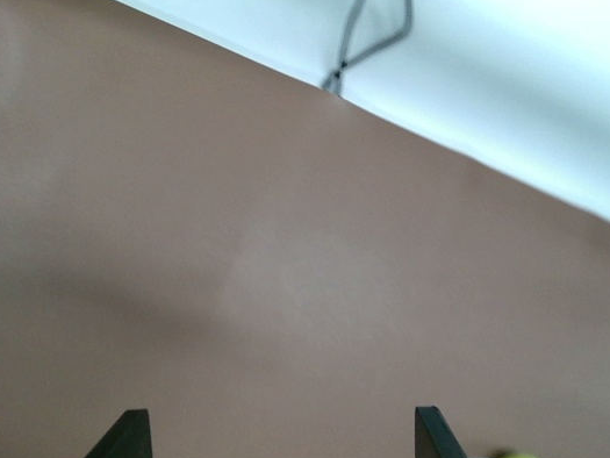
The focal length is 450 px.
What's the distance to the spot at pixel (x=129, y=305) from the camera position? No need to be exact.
About 488 millimeters
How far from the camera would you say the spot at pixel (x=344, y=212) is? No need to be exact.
About 541 millimeters
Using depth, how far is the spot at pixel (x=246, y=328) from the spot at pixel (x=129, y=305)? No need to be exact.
About 130 millimeters
